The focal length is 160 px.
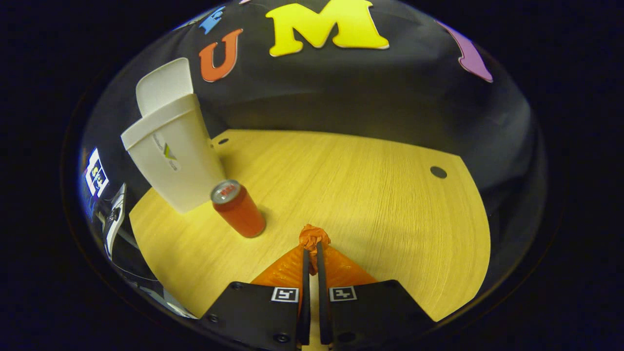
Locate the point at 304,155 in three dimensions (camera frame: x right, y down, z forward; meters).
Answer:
(-0.024, -0.080, 0.444)

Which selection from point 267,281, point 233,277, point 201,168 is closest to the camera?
point 267,281

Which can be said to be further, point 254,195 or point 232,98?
point 232,98

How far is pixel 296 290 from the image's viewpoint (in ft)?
0.211

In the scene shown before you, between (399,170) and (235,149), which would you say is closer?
(399,170)

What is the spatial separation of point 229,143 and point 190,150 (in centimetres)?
36.7

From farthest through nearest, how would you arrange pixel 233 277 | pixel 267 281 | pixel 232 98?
pixel 232 98, pixel 233 277, pixel 267 281

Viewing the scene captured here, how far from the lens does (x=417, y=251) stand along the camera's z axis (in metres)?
0.197

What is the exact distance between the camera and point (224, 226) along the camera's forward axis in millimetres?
273

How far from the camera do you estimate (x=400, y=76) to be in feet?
0.902

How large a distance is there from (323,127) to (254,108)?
11.50 inches

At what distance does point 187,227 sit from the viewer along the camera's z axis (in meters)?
0.269

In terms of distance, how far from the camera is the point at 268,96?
47.0 cm

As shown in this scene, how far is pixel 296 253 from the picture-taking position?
121 millimetres

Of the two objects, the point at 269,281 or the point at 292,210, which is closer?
the point at 269,281

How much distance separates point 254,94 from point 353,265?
62.5 cm

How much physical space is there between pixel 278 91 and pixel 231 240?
514 mm

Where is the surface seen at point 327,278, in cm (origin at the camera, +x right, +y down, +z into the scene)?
(1.0, 7.1, 8.1)

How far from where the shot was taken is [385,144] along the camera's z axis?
464 millimetres

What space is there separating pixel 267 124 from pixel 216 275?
0.605 m

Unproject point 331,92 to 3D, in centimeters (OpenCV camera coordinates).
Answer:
(5.7, -30.0, 39.8)

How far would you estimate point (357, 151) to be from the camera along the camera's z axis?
44.0 centimetres

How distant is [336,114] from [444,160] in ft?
1.332
